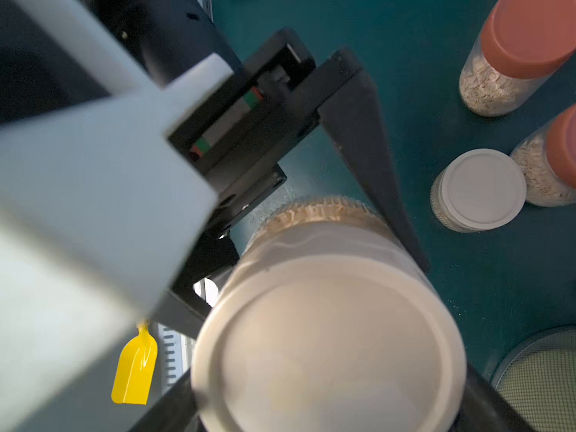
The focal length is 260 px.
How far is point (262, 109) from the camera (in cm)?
8.2
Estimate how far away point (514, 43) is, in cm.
24.1
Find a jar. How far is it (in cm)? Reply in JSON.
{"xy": [533, 33], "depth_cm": 23.8}
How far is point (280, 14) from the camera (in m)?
0.431
